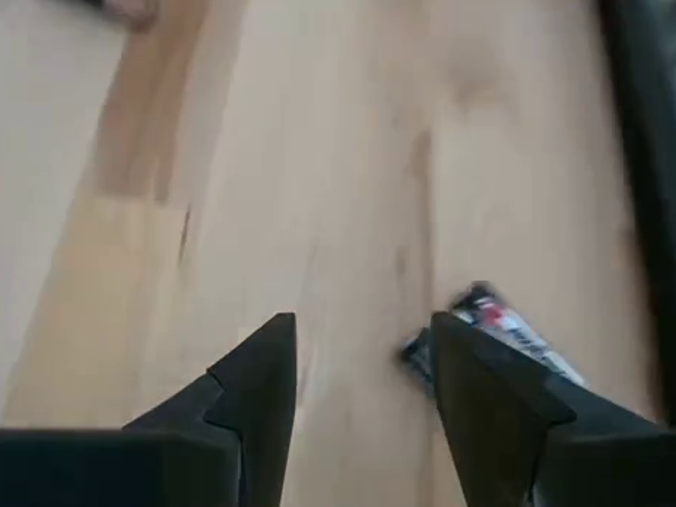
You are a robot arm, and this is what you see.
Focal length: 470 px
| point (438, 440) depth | 0.157 m |
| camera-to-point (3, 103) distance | 0.160 m |
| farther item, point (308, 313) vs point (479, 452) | point (308, 313) |
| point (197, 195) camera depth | 0.167 m |
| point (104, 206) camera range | 0.156 m |
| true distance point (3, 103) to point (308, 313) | 0.132 m |
